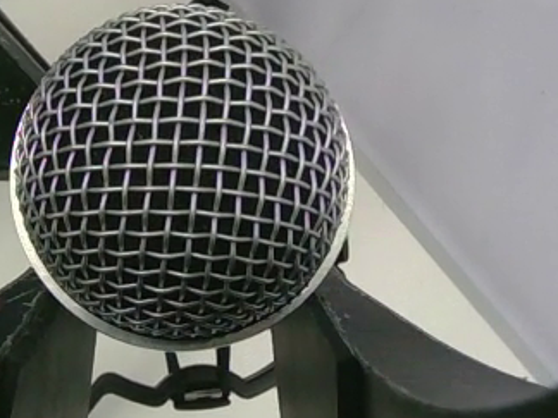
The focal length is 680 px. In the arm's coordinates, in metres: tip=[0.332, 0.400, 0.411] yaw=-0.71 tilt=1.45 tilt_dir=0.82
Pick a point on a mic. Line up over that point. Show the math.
Mic: pixel (183, 157)
Going straight down, the gripper lands at: (188, 238)
Error right in the picture ≈ -0.018 m
Error up in the picture ≈ -0.014 m, after correcting for the viewing angle (in raw pixels, the point is above the landing spot)
Picture right, in the arm's axes = (cos(yaw), sin(yaw)) = (cos(-0.71), sin(-0.71)) = (0.758, -0.652)
Picture up, in the arm's axes = (-sin(yaw), cos(yaw)) = (0.652, 0.758)
Move = error right * picture right + error up * picture up = -0.018 * (0.758, -0.652) + (-0.014) * (0.652, 0.758) = (-0.023, 0.001) m
Goal = tip + move = (0.332, 0.400) + (-0.023, 0.001) = (0.309, 0.401) m
Length of the move = sqrt((-0.023)^2 + 0.001^2) = 0.023 m
Lined up already (within 0.02 m)? 0.023 >= 0.02, so no
